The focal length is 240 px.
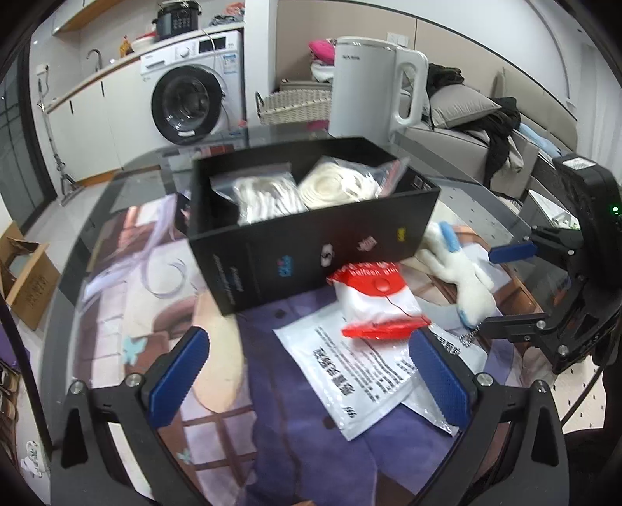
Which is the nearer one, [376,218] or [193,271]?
[376,218]

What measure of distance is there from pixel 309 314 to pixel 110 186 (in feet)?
1.514

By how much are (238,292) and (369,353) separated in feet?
0.304

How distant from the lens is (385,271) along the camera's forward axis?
0.541 ft

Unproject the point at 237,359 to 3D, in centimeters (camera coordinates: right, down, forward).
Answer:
(-4.7, 6.5, 14.1)

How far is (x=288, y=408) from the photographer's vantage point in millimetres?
121

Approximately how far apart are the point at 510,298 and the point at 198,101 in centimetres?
158.1

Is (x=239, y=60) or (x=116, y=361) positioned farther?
(x=239, y=60)

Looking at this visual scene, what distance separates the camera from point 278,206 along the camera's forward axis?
18.3 centimetres

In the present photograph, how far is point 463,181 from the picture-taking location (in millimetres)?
360

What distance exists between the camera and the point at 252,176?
8.26 inches

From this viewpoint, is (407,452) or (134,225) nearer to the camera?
(407,452)

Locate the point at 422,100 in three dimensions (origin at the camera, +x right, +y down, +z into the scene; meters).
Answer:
(0.216, -0.302, 0.344)

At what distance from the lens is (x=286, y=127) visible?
508 mm

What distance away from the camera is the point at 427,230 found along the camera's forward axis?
0.209 meters

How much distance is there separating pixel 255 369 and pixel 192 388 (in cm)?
4.5

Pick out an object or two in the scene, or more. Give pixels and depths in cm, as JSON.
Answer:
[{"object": "red packet", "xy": [373, 300], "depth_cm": 14.3}, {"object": "white pouch", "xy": [350, 374], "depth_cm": 12.9}]

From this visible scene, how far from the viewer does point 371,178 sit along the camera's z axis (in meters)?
0.170
